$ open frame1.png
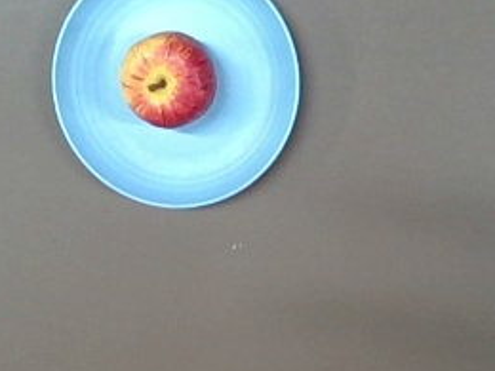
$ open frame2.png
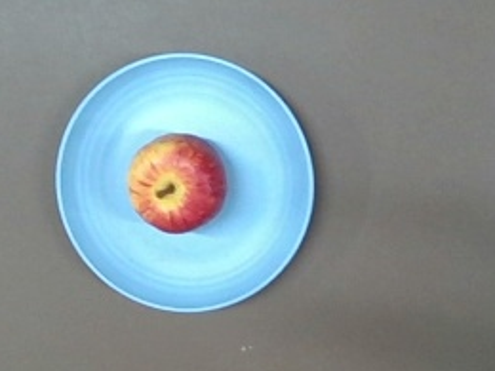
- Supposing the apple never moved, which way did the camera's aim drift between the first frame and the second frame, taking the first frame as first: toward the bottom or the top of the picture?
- The top
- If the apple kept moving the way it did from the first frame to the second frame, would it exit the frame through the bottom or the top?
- The bottom
